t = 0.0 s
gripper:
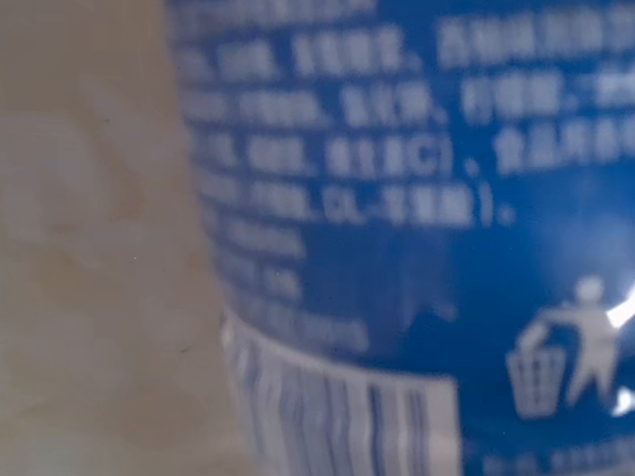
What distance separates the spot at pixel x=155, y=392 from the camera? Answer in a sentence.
The distance from the camera to the spot at pixel x=155, y=392 is 11.0 centimetres.

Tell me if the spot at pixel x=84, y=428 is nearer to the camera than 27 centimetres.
yes

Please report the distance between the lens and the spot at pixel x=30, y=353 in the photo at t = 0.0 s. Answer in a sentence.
From the look of it, the spot at pixel x=30, y=353 in the photo at t = 0.0 s is 10.8 centimetres from the camera.

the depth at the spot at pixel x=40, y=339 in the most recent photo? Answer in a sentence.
Measured from the camera, the spot at pixel x=40, y=339 in the most recent photo is 10.7 centimetres away.

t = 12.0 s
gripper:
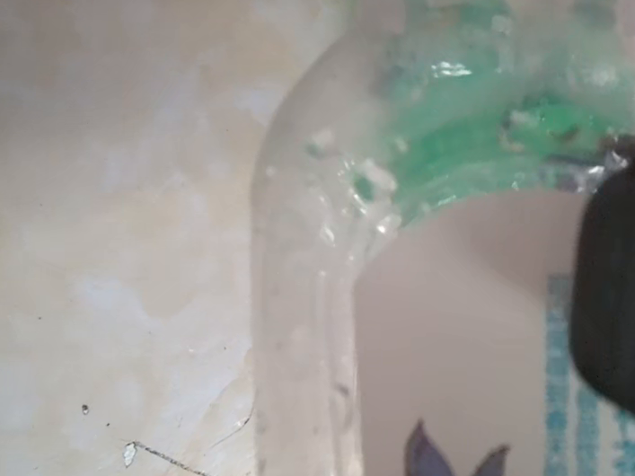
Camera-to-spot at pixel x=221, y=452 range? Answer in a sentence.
From the viewpoint of this photo, the spot at pixel x=221, y=452 is 25.3 centimetres away.

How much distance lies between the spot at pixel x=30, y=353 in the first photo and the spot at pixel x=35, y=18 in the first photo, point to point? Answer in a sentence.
Taking depth into account, the spot at pixel x=30, y=353 in the first photo and the spot at pixel x=35, y=18 in the first photo are 4.5 centimetres apart.

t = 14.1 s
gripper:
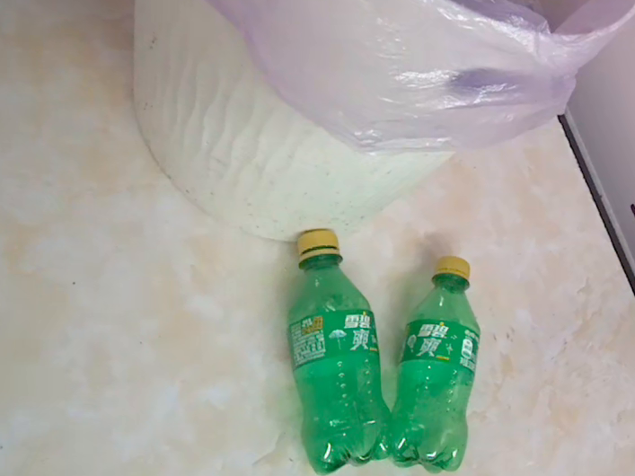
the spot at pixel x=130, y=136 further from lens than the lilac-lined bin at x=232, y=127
yes

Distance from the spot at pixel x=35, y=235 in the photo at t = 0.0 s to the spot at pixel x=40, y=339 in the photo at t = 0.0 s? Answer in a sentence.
In the real scene, the spot at pixel x=40, y=339 in the photo at t = 0.0 s and the spot at pixel x=35, y=235 in the photo at t = 0.0 s are separated by 1.5 centimetres, point to point.

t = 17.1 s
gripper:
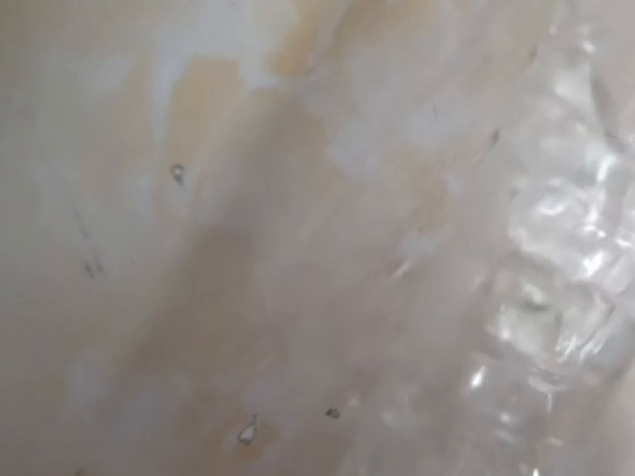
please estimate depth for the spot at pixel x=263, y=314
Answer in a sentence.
The z-distance from the camera to the spot at pixel x=263, y=314 is 9.0 centimetres.

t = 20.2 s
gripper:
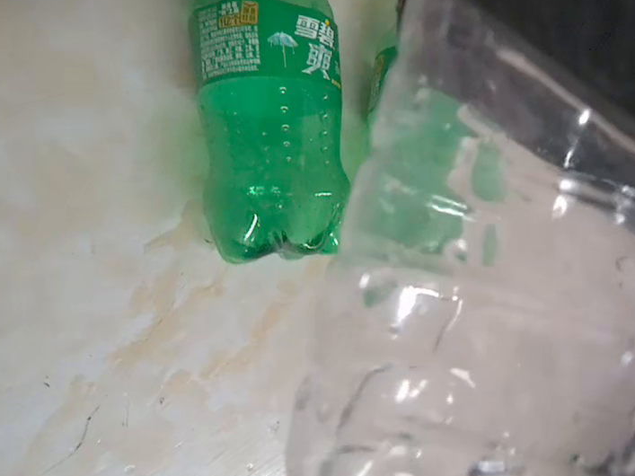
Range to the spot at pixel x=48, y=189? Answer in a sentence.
Looking through the camera, the spot at pixel x=48, y=189 is about 28.3 centimetres away.

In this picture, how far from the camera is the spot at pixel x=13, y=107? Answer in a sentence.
The camera is separated from the spot at pixel x=13, y=107 by 28.0 centimetres.

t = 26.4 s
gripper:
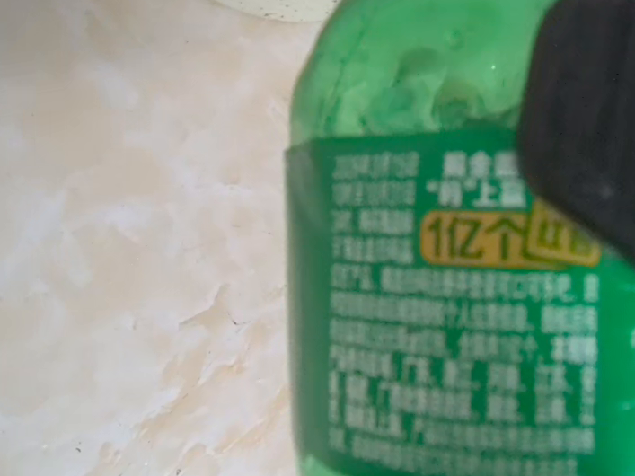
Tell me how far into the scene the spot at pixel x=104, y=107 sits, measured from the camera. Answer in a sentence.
The spot at pixel x=104, y=107 is at a depth of 31.6 centimetres.

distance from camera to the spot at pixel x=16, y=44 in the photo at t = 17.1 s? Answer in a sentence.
The spot at pixel x=16, y=44 in the photo at t = 17.1 s lies at roughly 8.3 centimetres from the camera.

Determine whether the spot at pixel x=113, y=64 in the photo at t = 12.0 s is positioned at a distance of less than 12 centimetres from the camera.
no

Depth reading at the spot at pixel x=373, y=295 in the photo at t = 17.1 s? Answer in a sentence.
The z-distance from the camera to the spot at pixel x=373, y=295 in the photo at t = 17.1 s is 8.9 centimetres.

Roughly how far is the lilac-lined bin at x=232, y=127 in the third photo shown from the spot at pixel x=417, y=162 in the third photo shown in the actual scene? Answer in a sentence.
A straight line from the lilac-lined bin at x=232, y=127 in the third photo shown to the spot at pixel x=417, y=162 in the third photo shown would be 10.7 centimetres long.

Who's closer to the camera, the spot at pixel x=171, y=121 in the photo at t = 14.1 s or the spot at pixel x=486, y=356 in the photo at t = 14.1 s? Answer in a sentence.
From the camera's viewpoint, the closer of the spot at pixel x=171, y=121 in the photo at t = 14.1 s and the spot at pixel x=486, y=356 in the photo at t = 14.1 s is the spot at pixel x=171, y=121 in the photo at t = 14.1 s.

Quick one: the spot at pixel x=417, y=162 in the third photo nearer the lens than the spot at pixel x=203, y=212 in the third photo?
yes

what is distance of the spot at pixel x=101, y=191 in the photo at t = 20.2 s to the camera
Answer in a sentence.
The spot at pixel x=101, y=191 in the photo at t = 20.2 s is at a depth of 29.1 centimetres.

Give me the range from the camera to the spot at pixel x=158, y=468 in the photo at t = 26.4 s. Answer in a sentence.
The distance between the camera and the spot at pixel x=158, y=468 in the photo at t = 26.4 s comes out to 30.8 centimetres.

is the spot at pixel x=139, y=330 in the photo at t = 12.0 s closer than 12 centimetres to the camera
no

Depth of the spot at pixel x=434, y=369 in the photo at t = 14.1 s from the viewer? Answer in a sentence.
The spot at pixel x=434, y=369 in the photo at t = 14.1 s appears at a camera distance of 44.7 centimetres.

